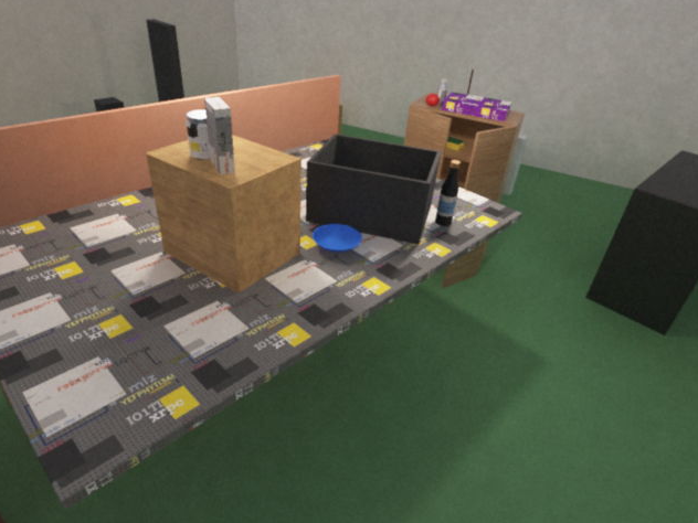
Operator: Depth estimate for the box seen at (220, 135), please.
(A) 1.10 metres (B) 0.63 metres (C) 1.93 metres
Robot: (A)
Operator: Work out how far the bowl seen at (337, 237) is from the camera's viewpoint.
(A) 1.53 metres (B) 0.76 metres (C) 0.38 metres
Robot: (A)
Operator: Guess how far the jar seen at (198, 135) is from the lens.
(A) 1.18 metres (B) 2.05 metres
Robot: (A)
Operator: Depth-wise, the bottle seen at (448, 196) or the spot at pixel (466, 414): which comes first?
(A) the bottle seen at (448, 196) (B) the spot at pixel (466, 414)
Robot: (A)
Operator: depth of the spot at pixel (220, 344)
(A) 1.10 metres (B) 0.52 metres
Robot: (A)
